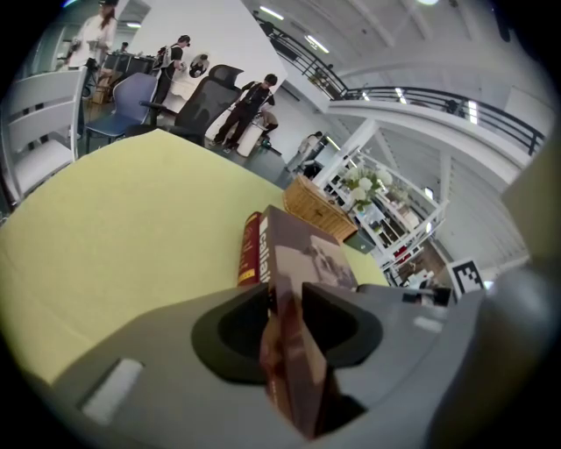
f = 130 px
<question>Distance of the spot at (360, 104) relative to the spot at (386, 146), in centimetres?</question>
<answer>134.0 centimeters</answer>
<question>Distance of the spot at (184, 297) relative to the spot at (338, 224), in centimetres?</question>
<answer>46.9 centimeters</answer>
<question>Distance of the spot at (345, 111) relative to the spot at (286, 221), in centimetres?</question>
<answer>425.2 centimeters</answer>
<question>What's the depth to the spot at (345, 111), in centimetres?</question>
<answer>278.8 centimeters</answer>
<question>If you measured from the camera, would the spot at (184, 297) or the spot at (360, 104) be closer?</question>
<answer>the spot at (184, 297)</answer>
